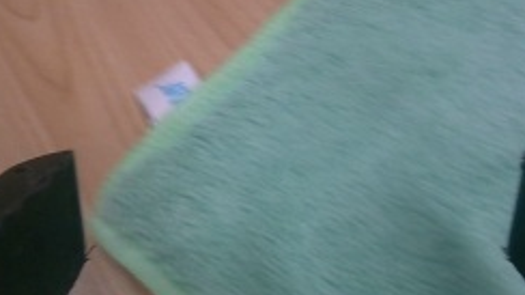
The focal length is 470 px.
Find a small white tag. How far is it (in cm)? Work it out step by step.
Pixel: (166, 91)
Edges: (145, 107), (195, 74)
Size in the image = √((195 - 145)² + (107 - 74)²) = 60 px
True size ≈ 2.0 cm
Depth = focal length · true size / size in the image = 470 · 2.0 / 60 = 15.7 cm
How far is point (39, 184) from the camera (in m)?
0.074
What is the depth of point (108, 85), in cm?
16.0
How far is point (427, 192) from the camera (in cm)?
12.9
